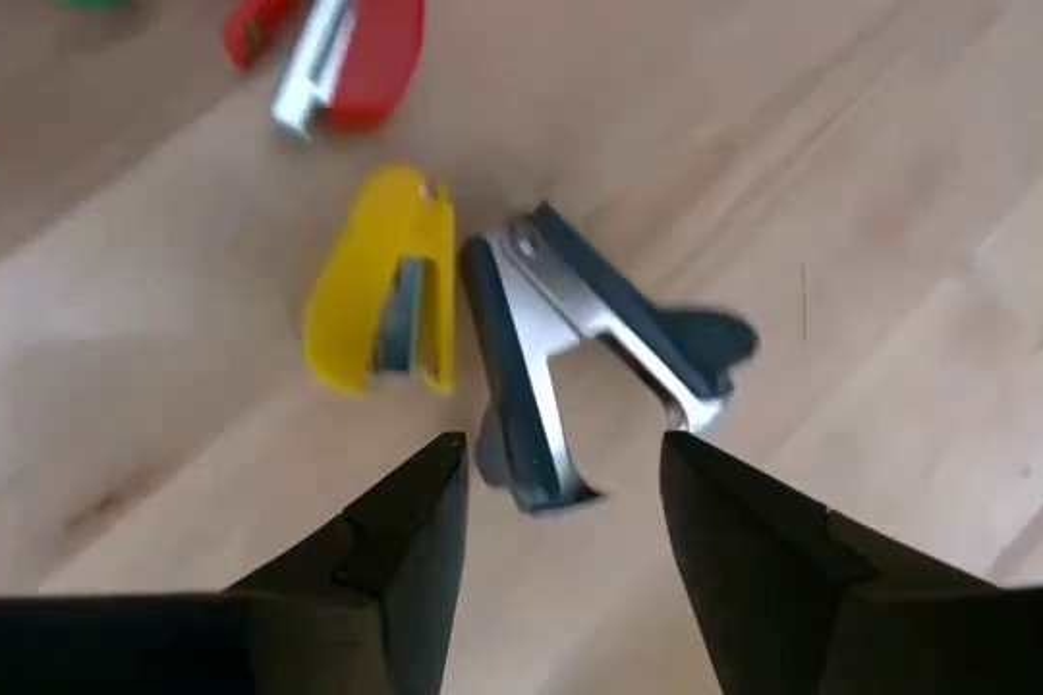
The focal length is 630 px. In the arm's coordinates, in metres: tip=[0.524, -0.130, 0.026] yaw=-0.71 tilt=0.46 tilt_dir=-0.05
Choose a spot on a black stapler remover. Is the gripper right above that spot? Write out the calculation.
Black stapler remover: at (535, 333)
Spot straight below the gripper: (570, 452)
Error right in the picture ≈ -0.004 m
Error up in the picture ≈ 0.020 m
Picture right, in the arm's axes = (cos(yaw), sin(yaw)) = (cos(-0.71), sin(-0.71)) = (0.758, -0.652)
Picture up, in the arm's axes = (-sin(yaw), cos(yaw)) = (0.652, 0.758)
Move = error right × picture right + error up × picture up = -0.004 × (0.758, -0.652) + 0.020 × (0.652, 0.758) = (0.010, 0.018) m
Target = tip + move = (0.524, -0.130) + (0.010, 0.018) = (0.534, -0.112) m
Length of the move = √(0.010² + 0.018²) = 0.021 m
Lined up (within 0.02 m)? 0.021 ≥ 0.02, so no
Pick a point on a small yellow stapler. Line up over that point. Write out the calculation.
Small yellow stapler: at (387, 300)
Spot straight below the gripper: (570, 452)
Error right in the picture ≈ -0.031 m
Error up in the picture ≈ 0.026 m
Picture right, in the arm's axes = (cos(yaw), sin(yaw)) = (cos(-0.71), sin(-0.71)) = (0.758, -0.652)
Picture up, in the arm's axes = (-sin(yaw), cos(yaw)) = (0.652, 0.758)
Move = error right × picture right + error up × picture up = -0.031 × (0.758, -0.652) + 0.026 × (0.652, 0.758) = (-0.007, 0.040) m
Target = tip + move = (0.524, -0.130) + (-0.007, 0.040) = (0.517, -0.090) m
Length of the move = √((-0.007)² + 0.040²) = 0.041 m
Already lined up (within 0.02 m)? 0.041 ≥ 0.02, so no
